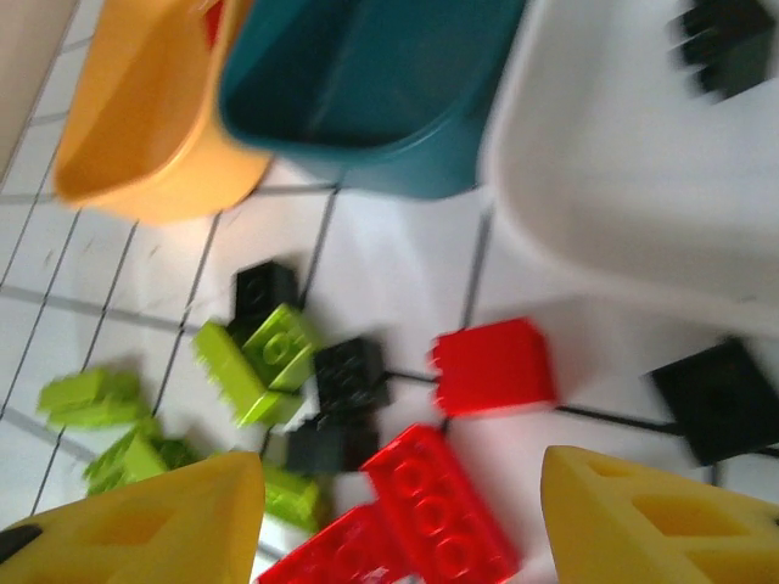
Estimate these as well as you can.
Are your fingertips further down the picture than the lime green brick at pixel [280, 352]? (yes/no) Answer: yes
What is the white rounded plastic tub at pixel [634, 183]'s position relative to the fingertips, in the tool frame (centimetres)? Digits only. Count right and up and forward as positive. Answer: (+10.0, +2.6, +13.1)
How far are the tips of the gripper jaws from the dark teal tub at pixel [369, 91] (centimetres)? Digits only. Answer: 25.5
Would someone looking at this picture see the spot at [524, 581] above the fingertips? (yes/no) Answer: no
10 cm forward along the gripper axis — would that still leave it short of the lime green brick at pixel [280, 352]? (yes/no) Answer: yes
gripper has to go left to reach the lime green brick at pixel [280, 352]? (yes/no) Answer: yes
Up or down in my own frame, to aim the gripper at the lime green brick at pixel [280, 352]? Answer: down
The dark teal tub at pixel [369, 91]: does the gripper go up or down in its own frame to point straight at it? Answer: up
